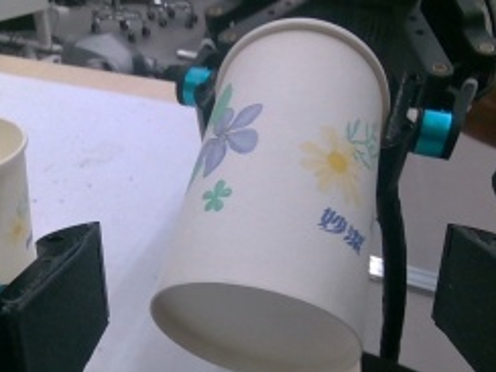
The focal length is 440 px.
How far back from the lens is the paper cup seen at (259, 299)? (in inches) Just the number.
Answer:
3.7
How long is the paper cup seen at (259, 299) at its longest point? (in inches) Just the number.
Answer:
4.0
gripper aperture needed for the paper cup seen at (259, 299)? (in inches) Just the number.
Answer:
1.9
